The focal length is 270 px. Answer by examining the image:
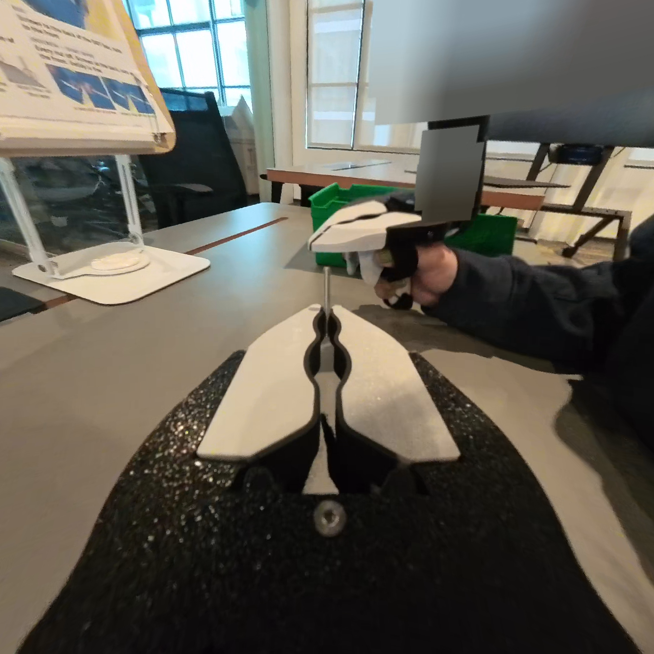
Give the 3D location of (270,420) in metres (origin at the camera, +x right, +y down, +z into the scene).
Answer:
(-0.015, 0.025, 0.072)

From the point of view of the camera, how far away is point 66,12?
0.318 metres

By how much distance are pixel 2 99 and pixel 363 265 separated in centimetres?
37.9

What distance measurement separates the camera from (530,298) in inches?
10.30

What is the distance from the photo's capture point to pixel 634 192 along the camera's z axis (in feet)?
9.467

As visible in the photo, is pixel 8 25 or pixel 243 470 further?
pixel 8 25

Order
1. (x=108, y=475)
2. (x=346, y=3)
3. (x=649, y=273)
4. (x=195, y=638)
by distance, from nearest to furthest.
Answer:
(x=195, y=638)
(x=108, y=475)
(x=649, y=273)
(x=346, y=3)

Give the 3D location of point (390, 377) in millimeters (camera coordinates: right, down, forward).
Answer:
(20, 16, 86)

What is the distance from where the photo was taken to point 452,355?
10.90 inches

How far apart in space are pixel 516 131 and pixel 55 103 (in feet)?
9.245

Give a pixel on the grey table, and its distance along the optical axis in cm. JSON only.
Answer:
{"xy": [141, 354], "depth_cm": 25.6}

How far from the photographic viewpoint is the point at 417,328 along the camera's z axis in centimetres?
31.5

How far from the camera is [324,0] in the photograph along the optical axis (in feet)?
10.691

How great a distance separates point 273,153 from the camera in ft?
13.144

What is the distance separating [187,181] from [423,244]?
1.232 meters

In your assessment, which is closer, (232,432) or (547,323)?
(232,432)

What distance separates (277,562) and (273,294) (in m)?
0.339

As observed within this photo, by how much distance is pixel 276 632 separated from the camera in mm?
38
